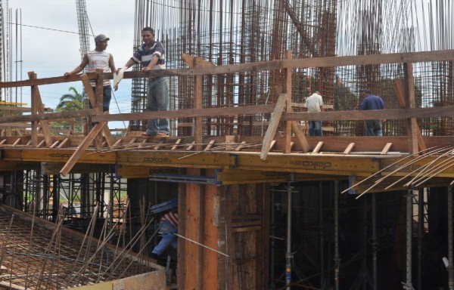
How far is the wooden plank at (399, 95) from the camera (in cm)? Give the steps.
Opposite edges: (397, 79), (402, 108)
Actual span ≈ 29.5 cm
Apparent span = √((402 − 397)² + (108 − 79)²) = 29 px
Focal length ≈ 590 px
Depth = focal length × actual span ÷ apparent span = 590 × 29.5 ÷ 29 = 600.2 cm
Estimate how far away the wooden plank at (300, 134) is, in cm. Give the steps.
Opposite edges: (292, 121), (308, 151)
Actual span ≈ 39.8 cm
Apparent span = √((308 − 292)² + (151 − 121)²) = 34 px
Depth = focal length × actual span ÷ apparent span = 590 × 39.8 ÷ 34 = 690.6 cm
